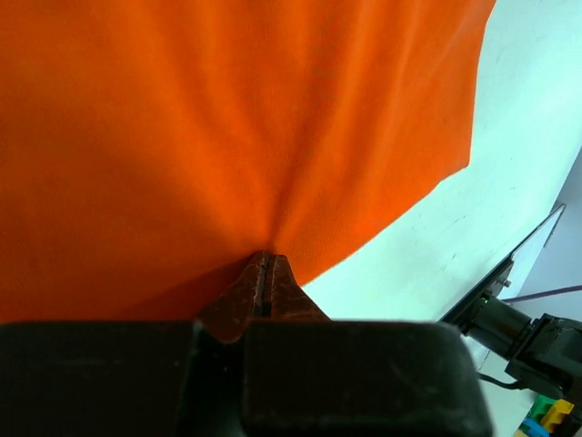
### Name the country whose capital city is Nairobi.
Kenya

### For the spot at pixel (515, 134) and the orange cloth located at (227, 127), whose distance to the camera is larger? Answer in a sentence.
The spot at pixel (515, 134) is more distant.

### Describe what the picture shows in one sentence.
A dark gripper is pinching a piece of bright orange fabric on a pale surface, with a black device and some colourful items at the right edge.

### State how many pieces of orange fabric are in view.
Just one

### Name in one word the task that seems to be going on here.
Folding

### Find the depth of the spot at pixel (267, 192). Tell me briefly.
Approximately 13.5 centimeters.

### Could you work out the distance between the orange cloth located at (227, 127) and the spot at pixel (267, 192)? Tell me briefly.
Just about 3.2 centimeters.

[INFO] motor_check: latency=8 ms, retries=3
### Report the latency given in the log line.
The latency is 8 ms.

